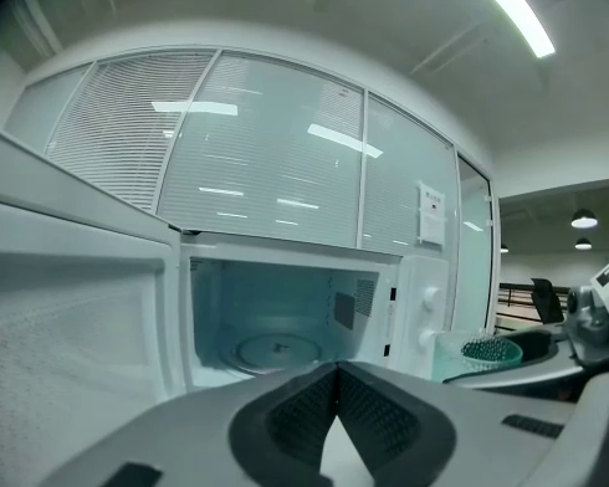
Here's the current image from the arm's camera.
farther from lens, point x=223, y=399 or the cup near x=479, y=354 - the cup near x=479, y=354
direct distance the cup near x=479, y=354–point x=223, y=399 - 21.6cm
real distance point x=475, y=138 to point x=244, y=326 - 310.1cm
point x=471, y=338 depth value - 12.8cm
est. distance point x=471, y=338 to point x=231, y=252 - 29.6cm
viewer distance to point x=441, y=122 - 150.3cm
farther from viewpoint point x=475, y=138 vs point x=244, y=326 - point x=475, y=138
